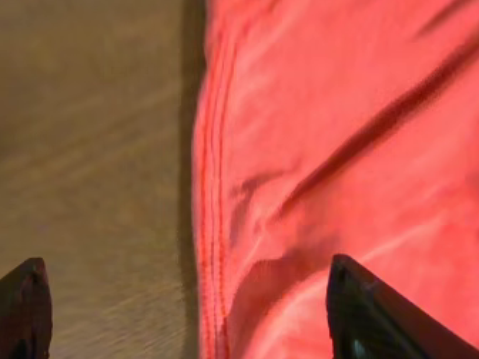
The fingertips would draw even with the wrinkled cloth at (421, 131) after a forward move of 10.3 centimeters.
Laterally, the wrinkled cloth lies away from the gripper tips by 9.7 centimeters to the right.
